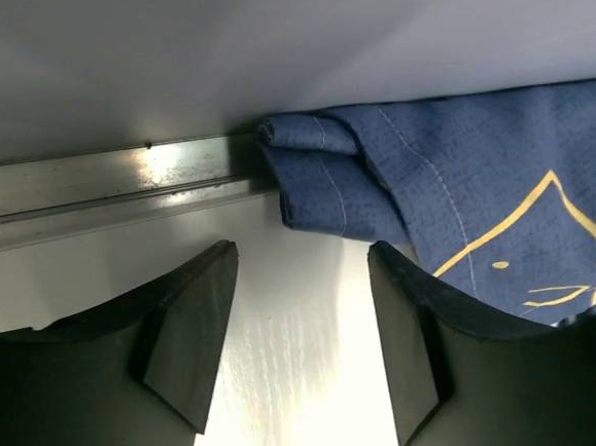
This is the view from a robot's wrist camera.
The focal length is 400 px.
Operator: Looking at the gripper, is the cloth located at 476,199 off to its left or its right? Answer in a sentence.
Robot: For alignment with the cloth located at 476,199, the direction of travel is right.
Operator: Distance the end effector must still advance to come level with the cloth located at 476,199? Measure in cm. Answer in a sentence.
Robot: The remaining forward travel before the fingers are even with the cloth located at 476,199 is 2.5 centimeters.
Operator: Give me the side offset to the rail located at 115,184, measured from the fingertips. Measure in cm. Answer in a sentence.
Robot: The side-to-side move that centers the gripper on the rail located at 115,184 is 7.4 centimeters to the left.
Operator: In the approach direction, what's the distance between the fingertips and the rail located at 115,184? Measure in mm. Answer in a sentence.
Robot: The along-axis distance from the fingertips to the rail located at 115,184 works out to 28 millimeters.
